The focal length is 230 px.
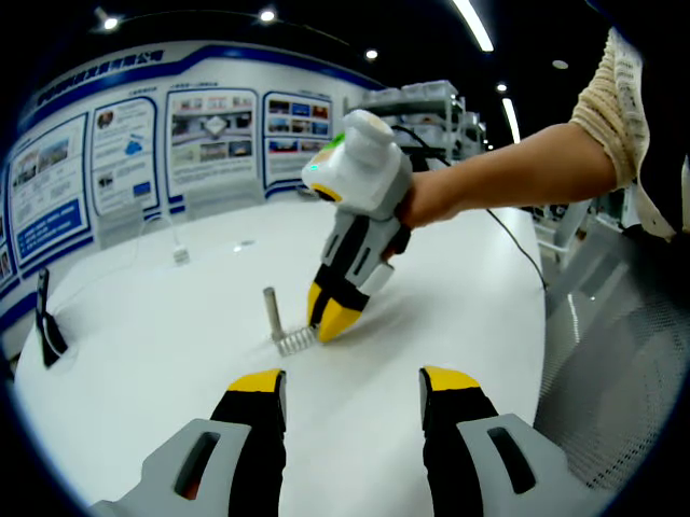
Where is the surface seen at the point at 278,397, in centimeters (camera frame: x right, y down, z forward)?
(-2.8, 5.4, 7.7)

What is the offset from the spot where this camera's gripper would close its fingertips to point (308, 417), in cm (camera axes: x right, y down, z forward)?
(-3.3, 5.6, 2.6)

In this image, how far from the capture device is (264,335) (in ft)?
0.745

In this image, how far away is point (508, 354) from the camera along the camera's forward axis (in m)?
0.183

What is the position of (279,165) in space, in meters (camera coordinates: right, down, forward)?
(-0.731, -1.060, 2.210)

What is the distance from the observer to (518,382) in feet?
0.486

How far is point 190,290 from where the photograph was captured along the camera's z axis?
0.305 meters

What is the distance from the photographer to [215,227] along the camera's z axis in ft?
2.274

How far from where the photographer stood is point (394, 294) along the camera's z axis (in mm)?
306

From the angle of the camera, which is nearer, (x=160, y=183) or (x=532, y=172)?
(x=532, y=172)

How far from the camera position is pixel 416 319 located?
0.833ft

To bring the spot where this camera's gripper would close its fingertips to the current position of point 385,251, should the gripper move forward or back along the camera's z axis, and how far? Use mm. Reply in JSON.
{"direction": "forward", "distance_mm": 69}

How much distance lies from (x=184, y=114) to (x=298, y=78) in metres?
1.329

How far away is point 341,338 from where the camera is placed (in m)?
0.227

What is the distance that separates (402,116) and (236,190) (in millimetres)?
2595

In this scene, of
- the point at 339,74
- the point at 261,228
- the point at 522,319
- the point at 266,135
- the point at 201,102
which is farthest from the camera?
the point at 339,74

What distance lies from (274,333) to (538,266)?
0.524 m

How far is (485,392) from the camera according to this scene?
149 millimetres

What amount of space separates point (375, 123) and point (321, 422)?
219mm

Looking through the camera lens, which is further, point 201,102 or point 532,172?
point 201,102

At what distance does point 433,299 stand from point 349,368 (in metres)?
0.160

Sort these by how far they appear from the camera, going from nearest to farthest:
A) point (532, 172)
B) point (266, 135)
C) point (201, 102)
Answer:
point (532, 172) → point (201, 102) → point (266, 135)

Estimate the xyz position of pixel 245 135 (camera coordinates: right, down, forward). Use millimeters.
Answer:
(-1004, -1261, 1812)

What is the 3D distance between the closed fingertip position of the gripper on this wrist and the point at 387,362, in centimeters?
9.2

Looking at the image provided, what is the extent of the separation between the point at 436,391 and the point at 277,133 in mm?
2556

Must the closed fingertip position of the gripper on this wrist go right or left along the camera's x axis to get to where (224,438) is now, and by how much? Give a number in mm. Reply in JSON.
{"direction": "left", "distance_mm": 41}

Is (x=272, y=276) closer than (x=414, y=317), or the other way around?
(x=414, y=317)
